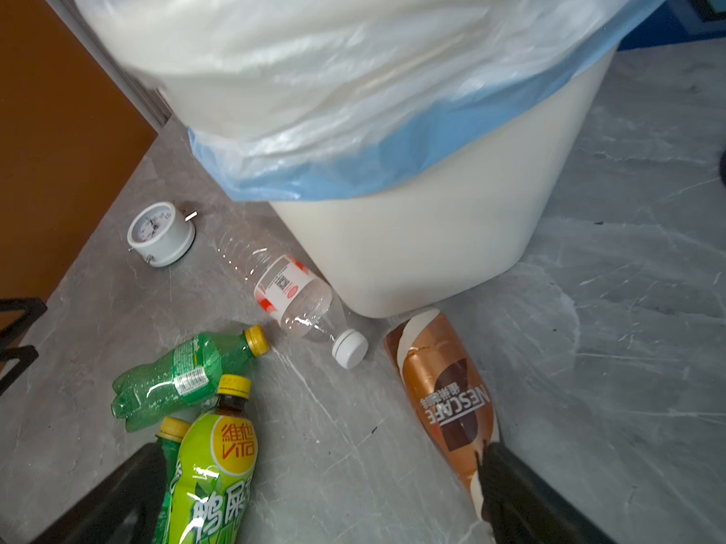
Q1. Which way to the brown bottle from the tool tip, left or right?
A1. right

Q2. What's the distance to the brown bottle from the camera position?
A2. 228 millimetres

